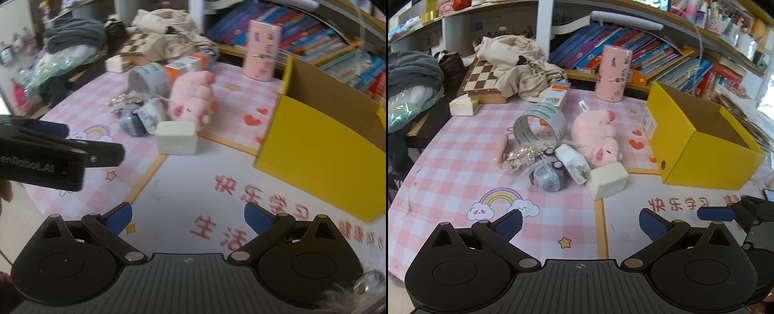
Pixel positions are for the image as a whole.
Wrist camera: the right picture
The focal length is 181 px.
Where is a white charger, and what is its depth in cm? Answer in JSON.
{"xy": [573, 163], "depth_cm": 24.0}
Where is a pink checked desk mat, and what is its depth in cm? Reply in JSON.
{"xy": [460, 169], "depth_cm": 26.6}
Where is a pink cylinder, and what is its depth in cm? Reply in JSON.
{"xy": [614, 73], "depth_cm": 44.5}
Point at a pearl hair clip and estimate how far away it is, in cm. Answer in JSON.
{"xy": [520, 156], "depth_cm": 24.9}
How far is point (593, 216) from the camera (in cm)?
24.4
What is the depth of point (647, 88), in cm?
55.9
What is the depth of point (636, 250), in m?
0.21
